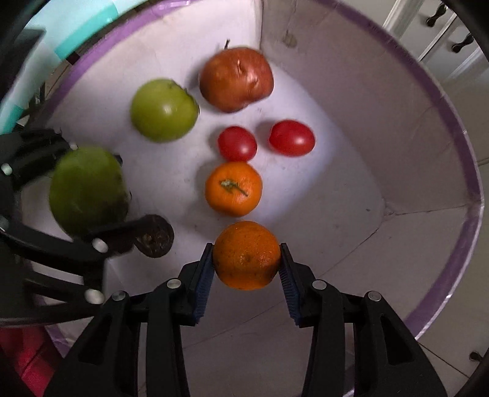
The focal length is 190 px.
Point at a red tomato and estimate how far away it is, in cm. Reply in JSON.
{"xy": [237, 143], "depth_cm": 14.1}
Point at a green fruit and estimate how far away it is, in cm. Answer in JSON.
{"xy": [163, 111], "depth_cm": 12.4}
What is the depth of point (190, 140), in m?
0.172
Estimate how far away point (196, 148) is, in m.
0.171
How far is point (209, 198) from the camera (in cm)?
13.5
